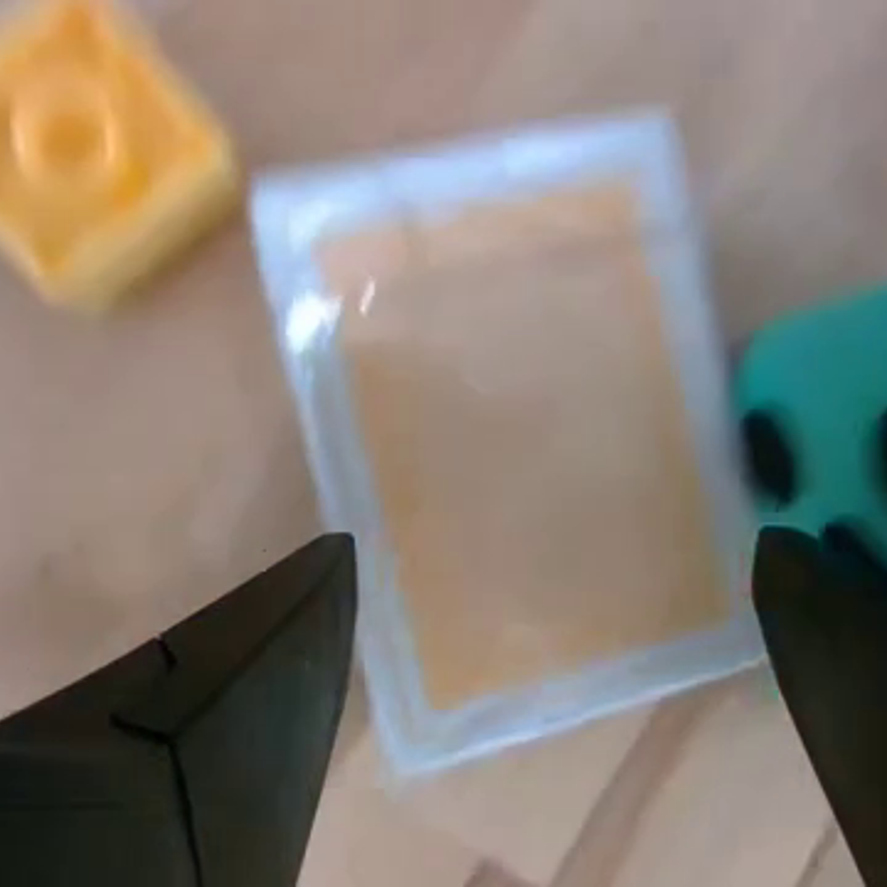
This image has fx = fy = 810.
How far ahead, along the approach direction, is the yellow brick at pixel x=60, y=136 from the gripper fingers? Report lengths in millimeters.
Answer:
About 21 mm.
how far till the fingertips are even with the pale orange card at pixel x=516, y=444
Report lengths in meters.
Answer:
Approximately 0.038 m.
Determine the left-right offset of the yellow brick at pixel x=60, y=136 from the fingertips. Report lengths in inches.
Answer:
2.8 in to the left, more or less.
